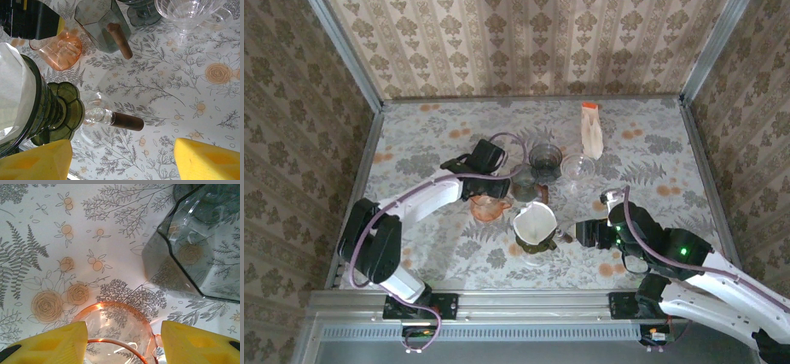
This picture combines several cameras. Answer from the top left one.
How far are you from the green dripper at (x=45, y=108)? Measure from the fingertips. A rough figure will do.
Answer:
3 in.
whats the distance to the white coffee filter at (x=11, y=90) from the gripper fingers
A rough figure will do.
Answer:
6 in.
